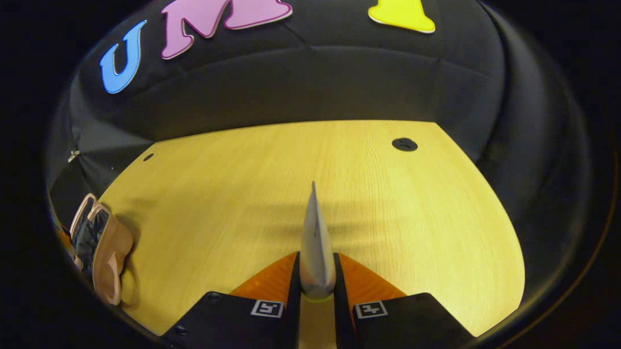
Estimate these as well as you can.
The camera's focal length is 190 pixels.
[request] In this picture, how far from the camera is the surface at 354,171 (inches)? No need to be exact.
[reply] 12
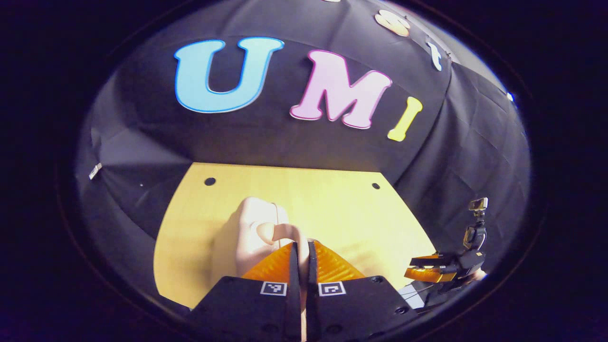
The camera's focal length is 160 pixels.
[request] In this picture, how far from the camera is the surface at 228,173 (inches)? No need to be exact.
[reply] 25
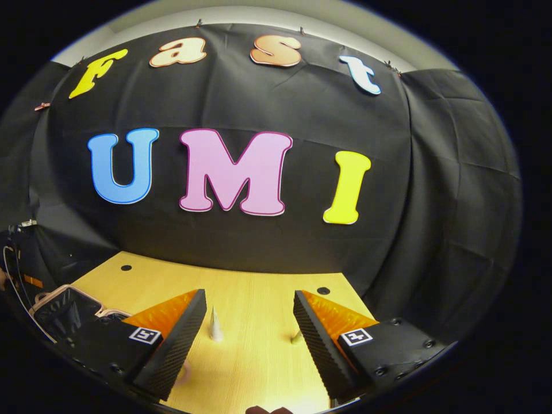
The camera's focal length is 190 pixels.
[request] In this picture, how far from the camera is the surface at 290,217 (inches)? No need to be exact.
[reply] 26
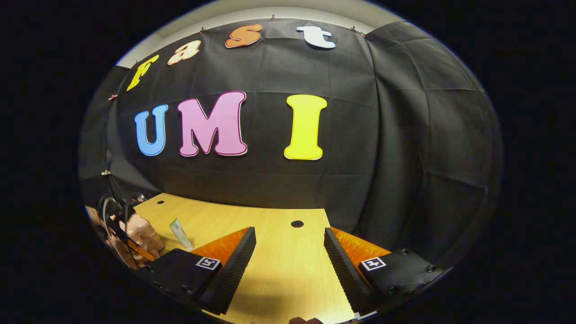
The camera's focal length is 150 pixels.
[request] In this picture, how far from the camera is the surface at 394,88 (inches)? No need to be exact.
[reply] 17
